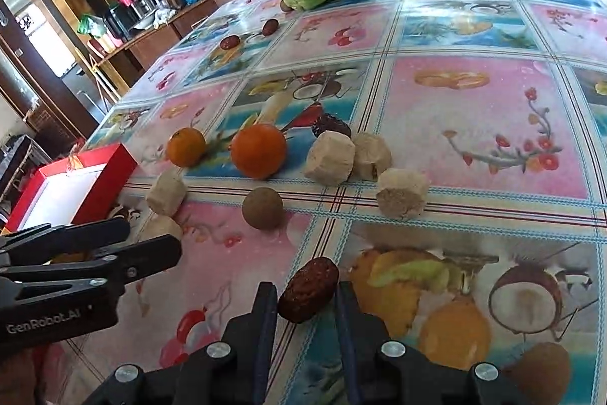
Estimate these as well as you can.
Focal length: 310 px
Query: From this photo, how wide is the dark red date near 309,290? (Unit: millimeters) Digits only.
Result: 18
Query: Estimate the physical length of the dark red date near 309,290 from the picture. (Unit: millimeters) Digits only.
Result: 29
Query: What depth does the camera see the brown fruit near 533,376 at? (Unit: millimeters) Digits only.
Result: 77
Query: Checking: how far is the dark red date near 309,290 from my camera right now? (Unit: millimeters) Digits only.
Result: 114
Query: Please estimate how far the dark red date near 309,290 lies from the brown fruit near 533,376. (Unit: millimeters) Digits only.
Result: 94
